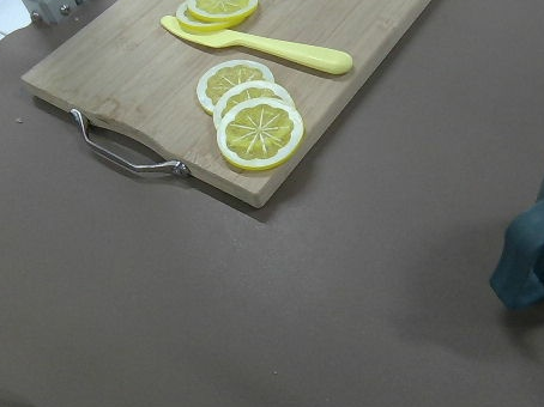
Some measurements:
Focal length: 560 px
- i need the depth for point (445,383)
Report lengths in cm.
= 28.3
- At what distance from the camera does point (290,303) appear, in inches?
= 12.8
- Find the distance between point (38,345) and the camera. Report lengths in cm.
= 33.6
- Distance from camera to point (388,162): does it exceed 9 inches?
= yes
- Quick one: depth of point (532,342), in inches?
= 11.3
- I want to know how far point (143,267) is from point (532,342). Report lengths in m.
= 0.233
